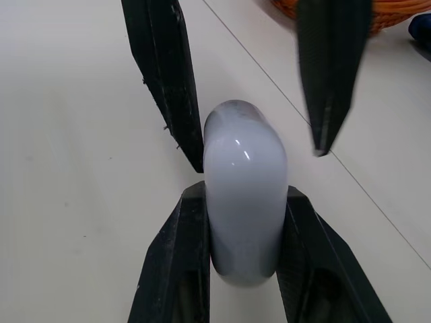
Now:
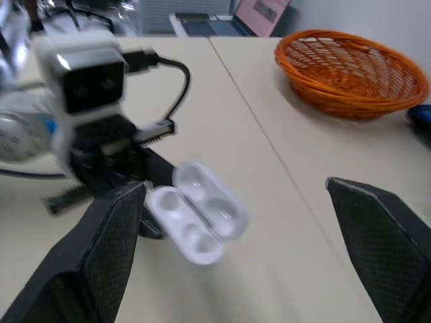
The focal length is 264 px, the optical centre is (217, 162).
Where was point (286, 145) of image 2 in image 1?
[279, 70]
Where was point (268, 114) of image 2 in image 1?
[249, 34]
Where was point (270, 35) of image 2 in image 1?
out of view
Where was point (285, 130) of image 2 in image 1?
[275, 52]
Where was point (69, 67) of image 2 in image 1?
out of view
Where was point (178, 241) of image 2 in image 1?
moved
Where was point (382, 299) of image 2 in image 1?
on the gripper
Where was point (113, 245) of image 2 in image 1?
on the gripper
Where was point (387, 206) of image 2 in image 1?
on the gripper
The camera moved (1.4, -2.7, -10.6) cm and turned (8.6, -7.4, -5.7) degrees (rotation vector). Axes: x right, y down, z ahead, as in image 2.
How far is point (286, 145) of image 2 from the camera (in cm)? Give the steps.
Same point in image 1: (279, 70)
Lens distortion: small
With the camera's turn undone = (279, 70) rotated by (-8.6, 7.4, 5.7) degrees = (320, 118)
Parallax in x = 320 - 286 = 34 px
Pixels from centre = 320 - 217 = 103 px
Depth = (focal length · move right - pixels from centre · move ahead) / parallax = (264 · 1.4 - 103 · (-10.6)) / 34 = (369.6 - (-1091.8)) / 34 = 1461.4 / 34 = 43.0 cm
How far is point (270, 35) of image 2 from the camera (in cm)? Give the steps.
Same point in image 1: out of view, so can't triangulate
Depth by eye ≈ 92.6 cm
